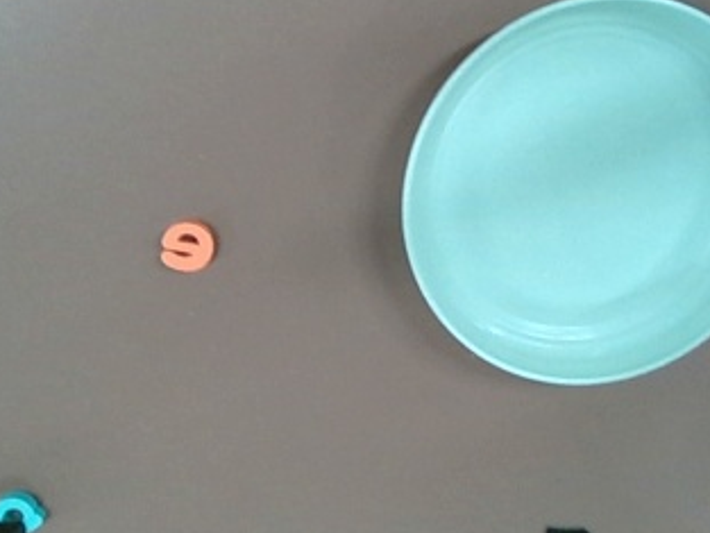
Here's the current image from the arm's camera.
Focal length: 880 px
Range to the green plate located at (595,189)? That's 44.9 cm.
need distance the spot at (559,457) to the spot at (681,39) I'd say 23.9 cm.
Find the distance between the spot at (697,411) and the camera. Looks like 50.4 cm.
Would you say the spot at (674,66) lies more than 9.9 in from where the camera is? yes
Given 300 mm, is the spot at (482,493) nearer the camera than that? no
